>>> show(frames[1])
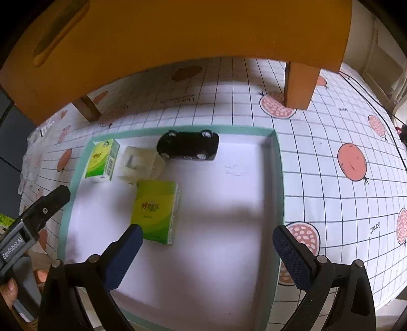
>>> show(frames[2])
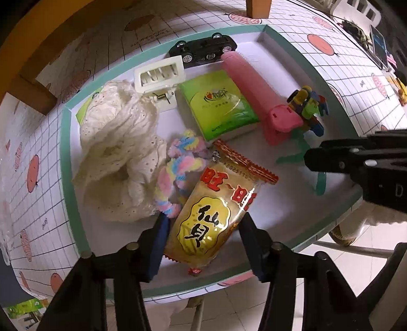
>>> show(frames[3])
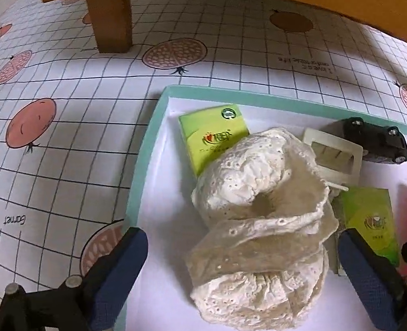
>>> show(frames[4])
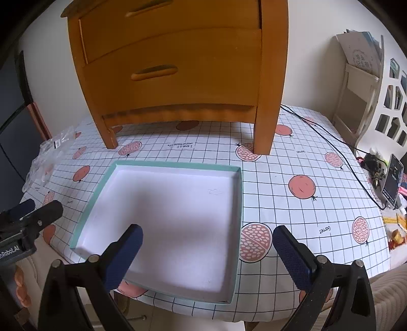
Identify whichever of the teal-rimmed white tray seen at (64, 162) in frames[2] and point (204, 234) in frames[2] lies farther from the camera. the teal-rimmed white tray seen at (64, 162) in frames[2]
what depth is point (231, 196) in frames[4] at 11.0 inches
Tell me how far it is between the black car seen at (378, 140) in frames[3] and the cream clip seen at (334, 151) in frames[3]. 2.3 inches
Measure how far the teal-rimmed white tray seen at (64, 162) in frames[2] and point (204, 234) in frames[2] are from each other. 6.9 inches
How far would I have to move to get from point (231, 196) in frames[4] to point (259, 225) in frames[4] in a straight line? 3.0 inches
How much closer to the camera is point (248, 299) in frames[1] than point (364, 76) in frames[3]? 5.2 inches
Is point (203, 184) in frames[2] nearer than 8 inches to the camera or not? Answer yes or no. yes
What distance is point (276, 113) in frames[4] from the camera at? 10.4 inches
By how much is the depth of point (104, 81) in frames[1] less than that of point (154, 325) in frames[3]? 1.8 inches
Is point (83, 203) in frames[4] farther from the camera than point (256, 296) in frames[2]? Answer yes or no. no
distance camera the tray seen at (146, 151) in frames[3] 6.6 inches
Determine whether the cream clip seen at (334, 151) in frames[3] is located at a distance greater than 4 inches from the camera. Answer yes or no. yes
